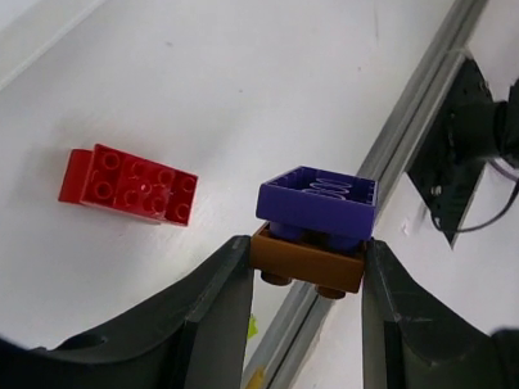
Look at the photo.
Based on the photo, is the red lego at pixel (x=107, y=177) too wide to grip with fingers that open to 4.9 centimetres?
No
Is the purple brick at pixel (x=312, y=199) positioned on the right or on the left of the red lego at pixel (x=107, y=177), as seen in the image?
Right
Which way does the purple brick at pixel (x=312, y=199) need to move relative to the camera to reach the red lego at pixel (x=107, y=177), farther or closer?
Farther
